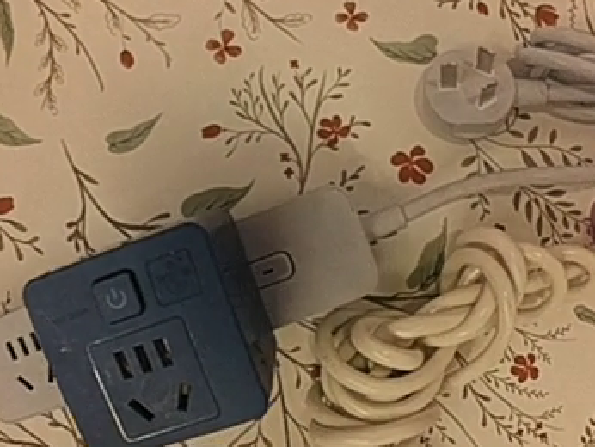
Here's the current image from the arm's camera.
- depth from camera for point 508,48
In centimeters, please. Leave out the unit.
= 23.7
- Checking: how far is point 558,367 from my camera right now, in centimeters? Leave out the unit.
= 24.5
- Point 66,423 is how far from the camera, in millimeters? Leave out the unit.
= 247
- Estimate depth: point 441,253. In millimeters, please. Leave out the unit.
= 242
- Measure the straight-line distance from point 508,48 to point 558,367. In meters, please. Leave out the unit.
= 0.146
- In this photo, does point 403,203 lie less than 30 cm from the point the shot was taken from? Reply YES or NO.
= YES
